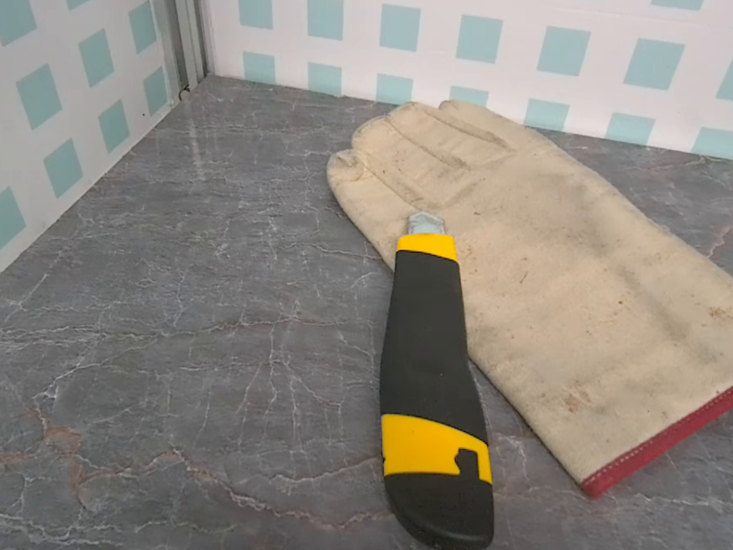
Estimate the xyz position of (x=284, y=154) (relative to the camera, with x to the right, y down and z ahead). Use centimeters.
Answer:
(-5.9, -7.9, 39.3)

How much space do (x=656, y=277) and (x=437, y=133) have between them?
0.186 metres

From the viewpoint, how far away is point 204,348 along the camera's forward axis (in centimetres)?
25.9

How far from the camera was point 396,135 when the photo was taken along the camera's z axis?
420mm

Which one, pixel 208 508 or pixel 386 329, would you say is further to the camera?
pixel 386 329

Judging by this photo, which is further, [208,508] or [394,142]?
[394,142]

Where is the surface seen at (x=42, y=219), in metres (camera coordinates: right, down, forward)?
(-0.213, -0.034, 0.357)

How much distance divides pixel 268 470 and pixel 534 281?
16.4 cm

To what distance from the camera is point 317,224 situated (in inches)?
13.05

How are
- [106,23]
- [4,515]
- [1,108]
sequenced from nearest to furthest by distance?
[4,515] < [1,108] < [106,23]

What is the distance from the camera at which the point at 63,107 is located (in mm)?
364

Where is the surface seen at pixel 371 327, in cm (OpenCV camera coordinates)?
(0.2, 2.4, 27.6)

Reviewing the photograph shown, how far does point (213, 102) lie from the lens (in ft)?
1.474

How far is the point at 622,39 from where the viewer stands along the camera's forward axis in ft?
1.362

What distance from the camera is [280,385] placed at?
247mm

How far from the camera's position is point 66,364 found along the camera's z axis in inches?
9.88

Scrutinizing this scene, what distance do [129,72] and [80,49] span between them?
46mm

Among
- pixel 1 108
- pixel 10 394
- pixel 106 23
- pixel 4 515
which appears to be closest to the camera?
pixel 4 515

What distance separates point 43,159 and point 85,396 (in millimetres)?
186

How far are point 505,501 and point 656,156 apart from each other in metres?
0.296

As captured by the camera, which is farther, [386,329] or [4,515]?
[386,329]

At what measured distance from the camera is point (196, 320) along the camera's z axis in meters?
0.271

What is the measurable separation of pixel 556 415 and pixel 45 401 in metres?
0.218
